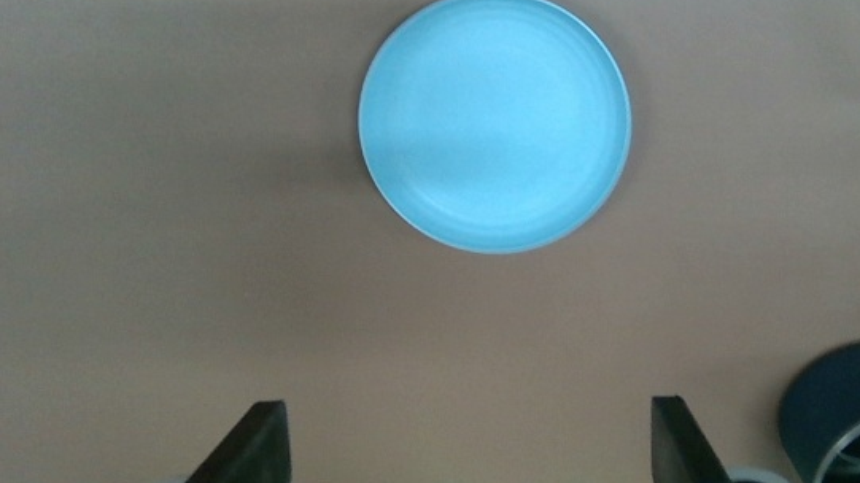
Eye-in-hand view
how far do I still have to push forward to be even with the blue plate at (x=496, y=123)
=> Approx. 12.7in
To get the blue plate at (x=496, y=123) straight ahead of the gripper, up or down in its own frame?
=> Up
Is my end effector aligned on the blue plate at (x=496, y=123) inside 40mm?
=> No
